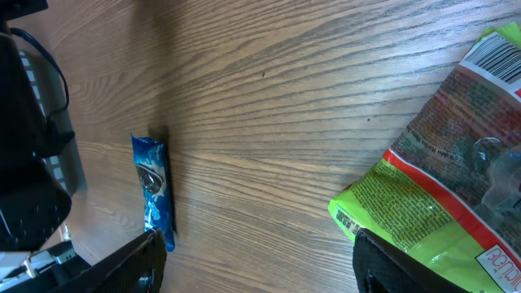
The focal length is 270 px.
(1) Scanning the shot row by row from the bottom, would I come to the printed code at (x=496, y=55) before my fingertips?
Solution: No
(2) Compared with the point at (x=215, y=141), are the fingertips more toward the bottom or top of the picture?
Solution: Bottom
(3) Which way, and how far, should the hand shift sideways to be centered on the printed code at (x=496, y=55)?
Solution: Right by 12.1 cm
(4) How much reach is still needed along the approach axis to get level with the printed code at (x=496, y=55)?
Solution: 6.9 cm
